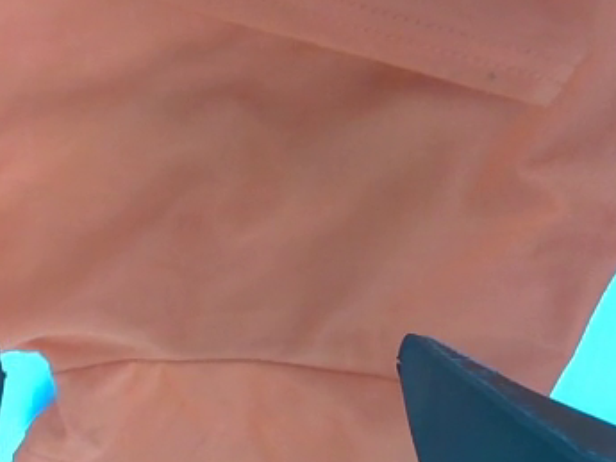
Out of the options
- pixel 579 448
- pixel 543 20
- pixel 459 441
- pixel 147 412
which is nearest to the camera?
pixel 579 448

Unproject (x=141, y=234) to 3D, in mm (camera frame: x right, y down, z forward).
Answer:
(-61, 1, 251)

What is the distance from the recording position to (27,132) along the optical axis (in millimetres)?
245

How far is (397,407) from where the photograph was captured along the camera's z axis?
0.263 metres

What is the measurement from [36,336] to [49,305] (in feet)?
0.048

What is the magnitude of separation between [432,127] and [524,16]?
0.139 ft

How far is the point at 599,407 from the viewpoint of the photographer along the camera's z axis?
26.1 centimetres

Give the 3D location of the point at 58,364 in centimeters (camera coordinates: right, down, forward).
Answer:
(-9.9, 5.3, 26.4)

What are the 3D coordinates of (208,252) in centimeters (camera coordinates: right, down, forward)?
(-3.7, 0.8, 25.2)

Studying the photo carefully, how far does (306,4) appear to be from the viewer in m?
0.233

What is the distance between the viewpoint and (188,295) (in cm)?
25.6

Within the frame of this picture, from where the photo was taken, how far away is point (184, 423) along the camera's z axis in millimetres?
268

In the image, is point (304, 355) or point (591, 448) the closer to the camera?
point (591, 448)

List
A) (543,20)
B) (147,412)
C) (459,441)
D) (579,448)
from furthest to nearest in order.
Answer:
(147,412) → (543,20) → (459,441) → (579,448)

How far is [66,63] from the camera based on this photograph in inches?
9.40

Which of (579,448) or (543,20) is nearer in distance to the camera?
(579,448)

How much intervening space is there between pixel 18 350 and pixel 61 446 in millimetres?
45

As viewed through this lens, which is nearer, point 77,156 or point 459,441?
point 459,441

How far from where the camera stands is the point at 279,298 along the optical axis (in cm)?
25.5

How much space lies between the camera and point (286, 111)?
0.241 meters

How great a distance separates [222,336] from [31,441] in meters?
0.096

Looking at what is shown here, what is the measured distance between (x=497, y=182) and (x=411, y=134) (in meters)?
0.033

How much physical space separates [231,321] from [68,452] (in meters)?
0.092
